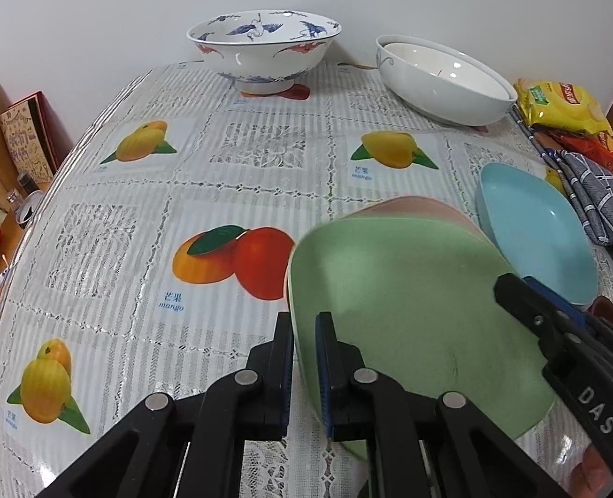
From the camera, how far is the spot at pixel (156,293)? Roughly is fine.
It's roughly 6 inches from the lens.
what is distance of the spot at pixel (168,55) to the camera
Roughly is fine.
The camera is 14 inches from the spot at pixel (168,55).
Give me the range from the camera to the spot at pixel (385,154). Roughly is fine.
9 inches or so.
Give the range difference of the spot at pixel (256,233) relative to the spot at pixel (376,451). Roughly is fine.
I'd say 6 inches.
Now find how far the spot at pixel (376,451) is from the spot at pixel (385,154). Roughly is fine.
Estimated: 9 inches.
What's the straight distance from the spot at pixel (364,376) over to the spot at pixel (156,293)? Roughly is fine.
That's roughly 6 inches.
Based on this photo, what's the distance between the spot at pixel (168,55) and the spot at pixel (241,242)? Roughly is fine.
15 inches
Depth to the spot at pixel (241,242), please. Roughly is fine.
Somewhere near 7 inches.
